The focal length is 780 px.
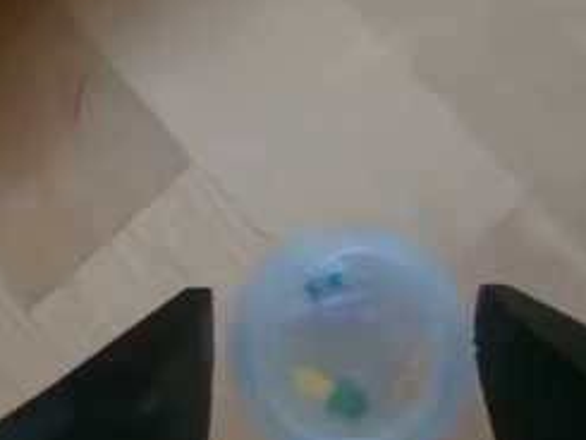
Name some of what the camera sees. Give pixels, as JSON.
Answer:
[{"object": "clear bottle", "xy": [348, 355]}]

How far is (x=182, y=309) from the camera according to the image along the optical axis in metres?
0.10

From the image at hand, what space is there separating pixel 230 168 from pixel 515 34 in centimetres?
6.5

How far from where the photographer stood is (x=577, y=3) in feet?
0.52

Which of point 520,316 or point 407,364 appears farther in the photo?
point 407,364

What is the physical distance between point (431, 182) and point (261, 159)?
3.5 cm

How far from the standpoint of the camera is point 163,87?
0.547 feet

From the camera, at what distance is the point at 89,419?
2.64 inches

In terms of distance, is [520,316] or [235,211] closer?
[520,316]

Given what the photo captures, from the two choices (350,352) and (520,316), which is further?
(350,352)

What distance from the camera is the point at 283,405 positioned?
0.496ft

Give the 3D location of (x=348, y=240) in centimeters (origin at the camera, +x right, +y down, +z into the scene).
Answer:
(1.1, 0.4, 15.9)

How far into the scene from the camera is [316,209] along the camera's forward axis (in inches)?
6.31

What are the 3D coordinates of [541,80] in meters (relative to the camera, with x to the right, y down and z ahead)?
(0.051, -0.029, 0.158)

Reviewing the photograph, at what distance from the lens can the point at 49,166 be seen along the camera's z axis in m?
0.17

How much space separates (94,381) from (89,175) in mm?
98

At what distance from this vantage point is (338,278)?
15.4cm
